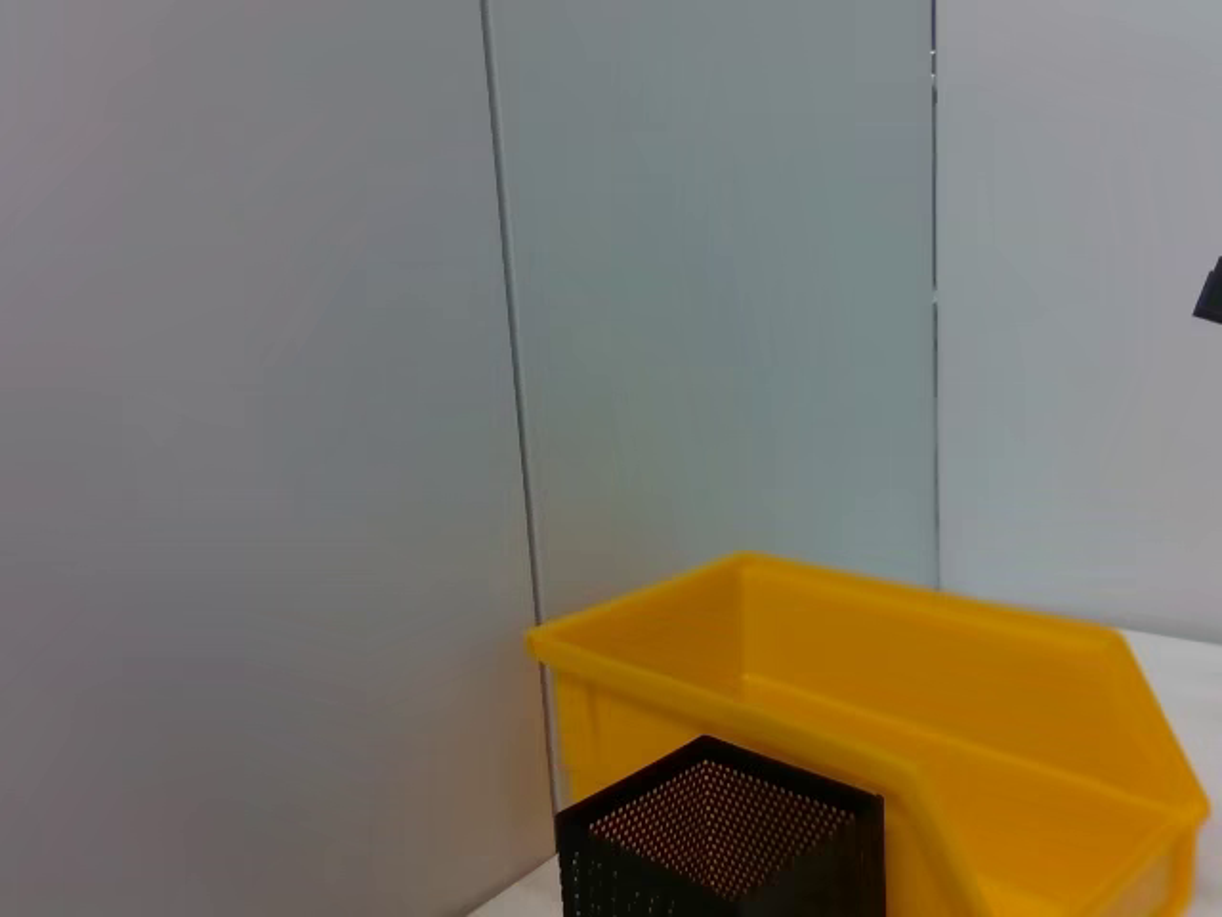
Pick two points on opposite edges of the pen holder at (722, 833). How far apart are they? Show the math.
Actual size ≈ 9.9 cm
Edge pixels: (556, 826), (883, 826)
Apparent size = 883 − 556 = 327 px
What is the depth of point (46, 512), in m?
0.35
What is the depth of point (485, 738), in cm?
49.9
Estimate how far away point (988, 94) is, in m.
0.73
